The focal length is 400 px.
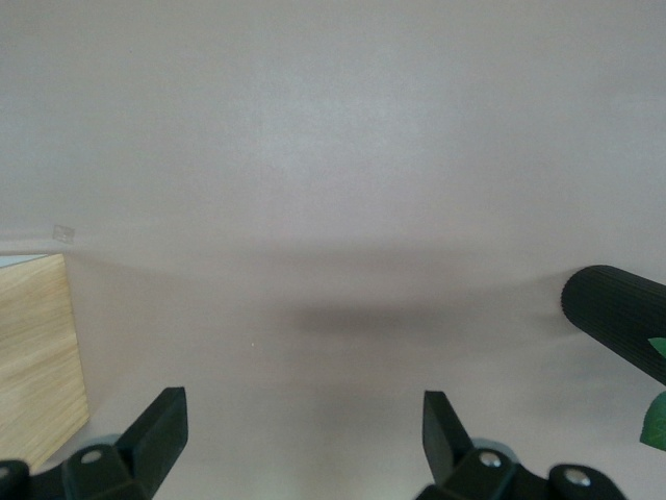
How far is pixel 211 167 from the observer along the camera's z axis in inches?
21.01

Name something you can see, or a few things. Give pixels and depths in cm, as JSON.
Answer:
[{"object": "ribbed black cylinder", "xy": [617, 318], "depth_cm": 43.8}]

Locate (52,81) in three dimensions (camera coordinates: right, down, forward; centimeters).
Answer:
(-36.8, -22.1, 51.9)

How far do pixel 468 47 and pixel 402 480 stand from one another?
24.39 inches

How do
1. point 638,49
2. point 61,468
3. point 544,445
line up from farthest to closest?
point 544,445 → point 638,49 → point 61,468

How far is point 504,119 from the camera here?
1.687 feet

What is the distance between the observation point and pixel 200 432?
605mm

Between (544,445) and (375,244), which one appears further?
(544,445)

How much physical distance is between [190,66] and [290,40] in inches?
5.20

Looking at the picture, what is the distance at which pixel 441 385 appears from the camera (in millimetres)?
583

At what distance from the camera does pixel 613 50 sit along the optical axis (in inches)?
19.57

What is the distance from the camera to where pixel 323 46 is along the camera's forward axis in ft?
1.652

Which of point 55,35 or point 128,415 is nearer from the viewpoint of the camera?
point 55,35

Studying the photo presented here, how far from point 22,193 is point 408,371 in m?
0.592

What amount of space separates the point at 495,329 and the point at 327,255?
260mm

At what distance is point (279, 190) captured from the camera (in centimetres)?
53.7

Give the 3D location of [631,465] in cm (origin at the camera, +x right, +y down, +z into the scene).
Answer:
(44.4, 32.0, 60.0)

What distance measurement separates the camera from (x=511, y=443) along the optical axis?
23.50 inches
